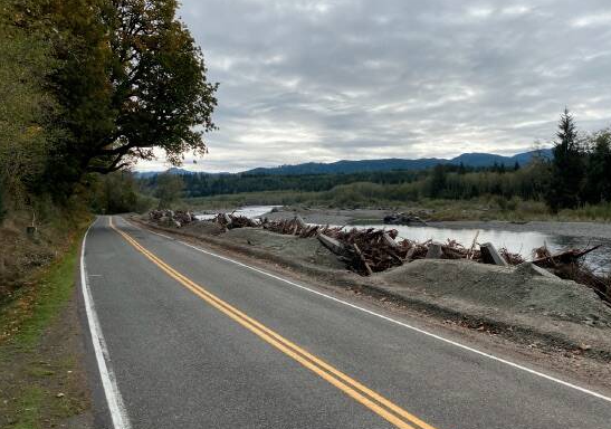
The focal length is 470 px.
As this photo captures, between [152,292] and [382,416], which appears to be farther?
[152,292]

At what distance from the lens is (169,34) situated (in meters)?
30.9

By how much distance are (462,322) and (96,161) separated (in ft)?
128

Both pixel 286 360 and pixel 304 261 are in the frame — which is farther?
pixel 304 261

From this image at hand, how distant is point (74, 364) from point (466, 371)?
19.8ft

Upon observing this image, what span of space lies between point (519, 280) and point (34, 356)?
1078cm

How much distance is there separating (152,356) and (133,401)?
1663mm

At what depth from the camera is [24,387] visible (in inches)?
247

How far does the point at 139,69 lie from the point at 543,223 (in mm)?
48977

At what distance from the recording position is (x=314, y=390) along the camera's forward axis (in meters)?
6.31

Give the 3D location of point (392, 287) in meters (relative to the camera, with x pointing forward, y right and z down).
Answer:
(14.03, 2.59, 2.18)

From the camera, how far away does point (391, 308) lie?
39.6 ft

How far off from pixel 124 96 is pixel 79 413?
29662mm

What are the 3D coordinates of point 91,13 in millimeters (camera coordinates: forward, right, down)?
(21544, -10166, -9498)

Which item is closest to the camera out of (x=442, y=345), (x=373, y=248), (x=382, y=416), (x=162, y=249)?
(x=382, y=416)

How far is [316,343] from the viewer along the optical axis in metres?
8.43

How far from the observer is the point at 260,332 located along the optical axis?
8.93m

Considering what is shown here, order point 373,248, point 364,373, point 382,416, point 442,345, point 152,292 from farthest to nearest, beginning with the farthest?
point 373,248
point 152,292
point 442,345
point 364,373
point 382,416

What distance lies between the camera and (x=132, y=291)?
1275 cm

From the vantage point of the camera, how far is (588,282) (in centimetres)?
1250

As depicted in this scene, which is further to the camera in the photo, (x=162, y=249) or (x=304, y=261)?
(x=162, y=249)

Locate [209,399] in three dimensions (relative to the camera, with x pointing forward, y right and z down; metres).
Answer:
(5.93, -1.22, 2.35)

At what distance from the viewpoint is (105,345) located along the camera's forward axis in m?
8.05
